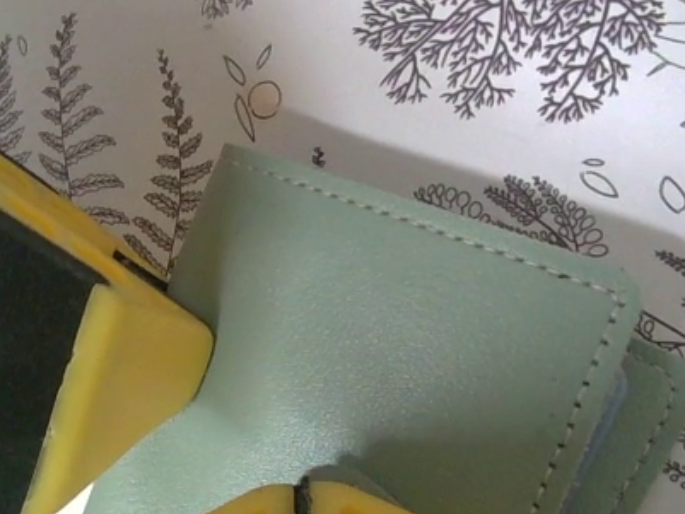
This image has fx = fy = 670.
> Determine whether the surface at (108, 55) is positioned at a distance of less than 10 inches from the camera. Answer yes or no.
yes
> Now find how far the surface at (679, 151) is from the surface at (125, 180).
approx. 4.0 inches
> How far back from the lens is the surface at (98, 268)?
approx. 3.5 inches
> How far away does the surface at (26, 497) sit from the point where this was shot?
approx. 3.3 inches
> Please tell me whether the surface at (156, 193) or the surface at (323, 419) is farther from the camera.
the surface at (156, 193)
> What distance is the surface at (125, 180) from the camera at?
approx. 5.4 inches
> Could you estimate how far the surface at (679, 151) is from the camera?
approx. 4.0 inches
